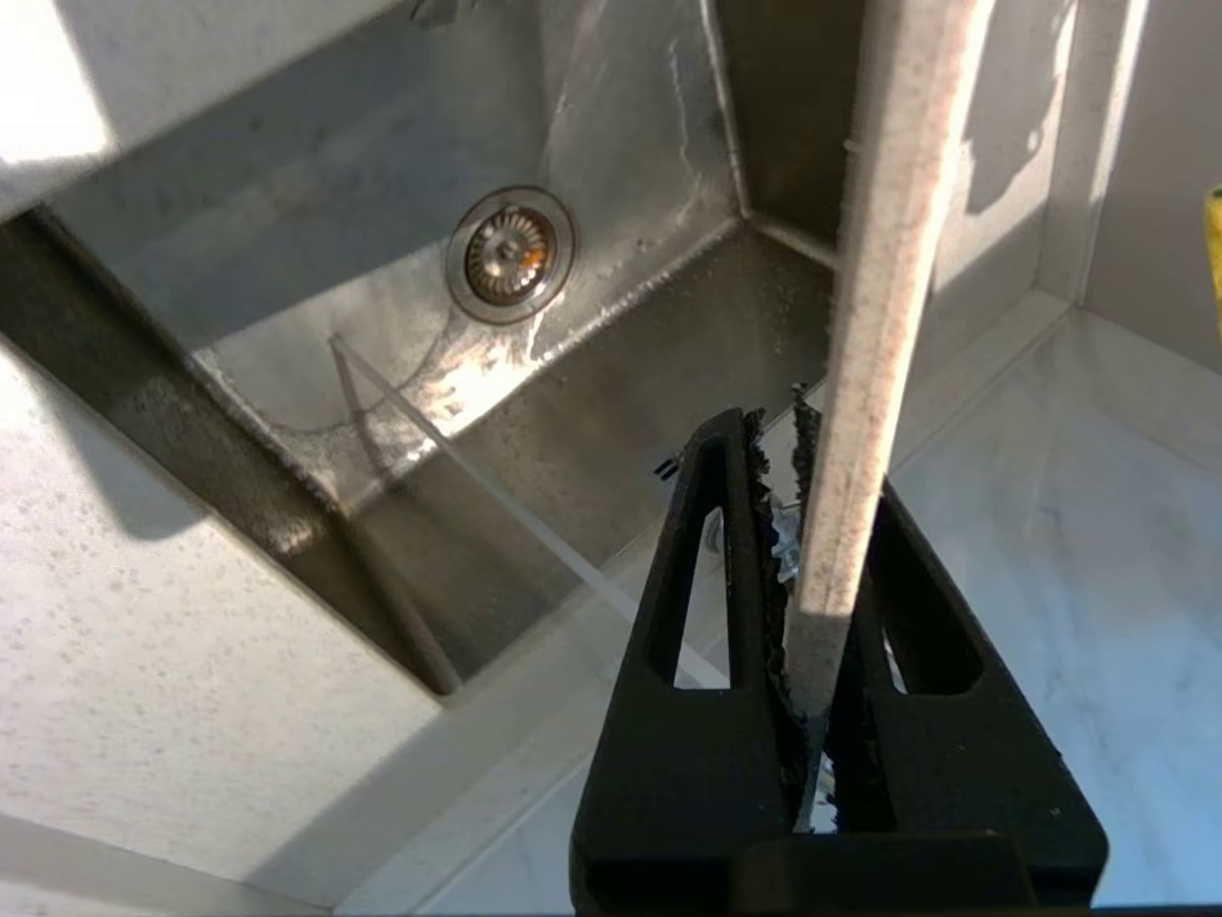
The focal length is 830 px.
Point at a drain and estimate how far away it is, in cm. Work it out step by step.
Location: (510, 253)
Edge pixels: (487, 321), (532, 188)
Size in the image = √((532 − 487)² + (321 − 188)²) = 140 px
Real size ≈ 11.1 cm
Distance from the camera = focal length × real size ÷ size in the image = 830 × 11.1 ÷ 140 = 65.8 cm
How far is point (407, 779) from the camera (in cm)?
57.0
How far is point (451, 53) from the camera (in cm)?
53.4
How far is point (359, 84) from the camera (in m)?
0.507
